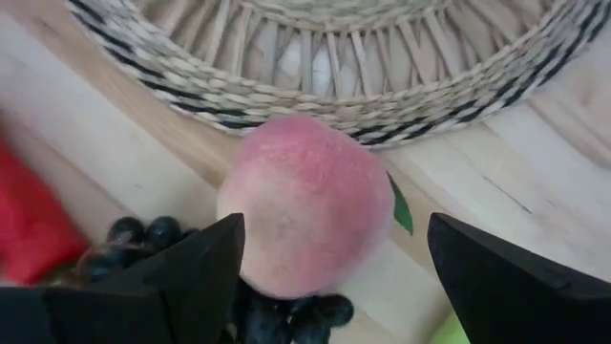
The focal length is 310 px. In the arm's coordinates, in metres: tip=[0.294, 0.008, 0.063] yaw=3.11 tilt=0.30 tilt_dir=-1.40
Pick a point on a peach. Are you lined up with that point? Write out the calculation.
Peach: pixel (305, 206)
Spot straight below the gripper: (336, 216)
Gap right in the image ≈ -0.012 m
Gap up in the image ≈ 0.005 m
Image right, in the arm's axes = (cos(yaw), sin(yaw)) = (cos(3.11), sin(3.11)) = (-1.000, 0.032)
Image up, in the arm's axes = (-sin(yaw), cos(yaw)) = (-0.032, -1.000)
Move = gap right × image right + gap up × image up = -0.012 × (-1.000, 0.032) + 0.005 × (-0.032, -1.000) = (0.012, -0.005) m
Goal = tip + move = (0.294, 0.008) + (0.012, -0.005) = (0.306, 0.003) m
Length of the move = √(0.012² + (-0.005)²) = 0.013 m
Lined up (within 0.02 m)? 0.013 < 0.02, so yes
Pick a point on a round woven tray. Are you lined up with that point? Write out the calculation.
Round woven tray: pixel (383, 57)
Spot straight below the gripper: (336, 216)
Gap right in the image ≈ 0.026 m
Gap up in the image ≈ 0.077 m
Image right, in the arm's axes = (cos(yaw), sin(yaw)) = (cos(3.11), sin(3.11)) = (-1.000, 0.032)
Image up, in the arm's axes = (-sin(yaw), cos(yaw)) = (-0.032, -1.000)
Move = gap right × image right + gap up × image up = 0.026 × (-1.000, 0.032) + 0.077 × (-0.032, -1.000) = (-0.028, -0.076) m
Goal = tip + move = (0.294, 0.008) + (-0.028, -0.076) = (0.266, -0.068) m
Length of the move = √((-0.028)² + (-0.076)²) = 0.081 m
Lined up (within 0.02 m)? 0.081 ≥ 0.02, so no
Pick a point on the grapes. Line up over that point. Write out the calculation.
Grapes: pixel (165, 230)
Spot straight below the gripper: (336, 216)
Gap right in the image ≈ -0.087 m
Gap up in the image ≈ -0.014 m
Image right, in the arm's axes = (cos(yaw), sin(yaw)) = (cos(3.11), sin(3.11)) = (-1.000, 0.032)
Image up, in the arm's axes = (-sin(yaw), cos(yaw)) = (-0.032, -1.000)
Move = gap right × image right + gap up × image up = -0.087 × (-1.000, 0.032) + (-0.014) × (-0.032, -1.000) = (0.087, 0.011) m
Goal = tip + move = (0.294, 0.008) + (0.087, 0.011) = (0.381, 0.019) m
Length of the move = √(0.087² + 0.011²) = 0.088 m
Lined up already (within 0.02 m)? 0.088 ≥ 0.02, so no
